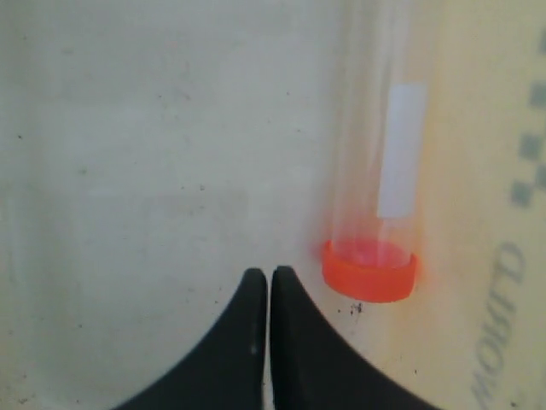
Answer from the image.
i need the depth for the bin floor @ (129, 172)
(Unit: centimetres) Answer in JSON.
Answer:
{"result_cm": 14.7}
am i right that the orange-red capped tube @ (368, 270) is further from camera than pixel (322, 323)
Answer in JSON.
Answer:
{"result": true}
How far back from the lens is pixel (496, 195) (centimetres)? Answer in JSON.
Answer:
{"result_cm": 12.0}
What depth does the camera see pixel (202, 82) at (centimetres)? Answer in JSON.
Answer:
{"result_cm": 14.2}
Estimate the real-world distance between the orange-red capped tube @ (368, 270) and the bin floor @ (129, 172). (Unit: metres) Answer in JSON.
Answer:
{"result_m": 0.091}
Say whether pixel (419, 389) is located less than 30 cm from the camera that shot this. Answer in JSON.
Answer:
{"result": true}
